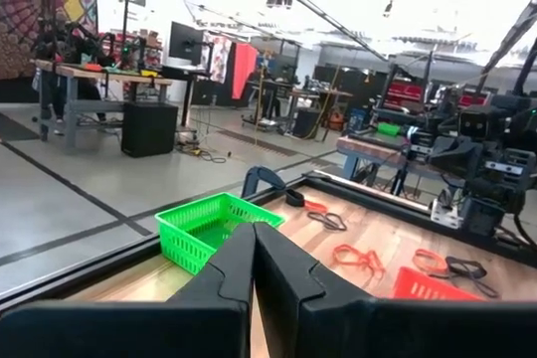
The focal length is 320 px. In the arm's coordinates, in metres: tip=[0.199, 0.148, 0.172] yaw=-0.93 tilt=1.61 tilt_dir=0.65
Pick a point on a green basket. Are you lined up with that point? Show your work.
Green basket: at (210, 230)
Where the gripper would land if lowered vertically: below the picture
Gap right in the picture: about -0.010 m
Gap up in the picture: about 0.346 m
Picture right, in the arm's axes = (cos(yaw), sin(yaw)) = (cos(-0.93), sin(-0.93)) = (0.598, -0.802)
Picture up, in the arm's axes = (-sin(yaw), cos(yaw)) = (0.802, 0.598)
Move = gap right * picture right + gap up * picture up = -0.010 * (0.598, -0.802) + 0.346 * (0.802, 0.598) = (0.272, 0.215) m
New position = tip + move = (0.199, 0.148) + (0.272, 0.215) = (0.471, 0.363) m
Length of the move = sqrt(0.272^2 + 0.215^2) = 0.347 m
Lined up (within 0.02 m)? 0.347 >= 0.02, so no
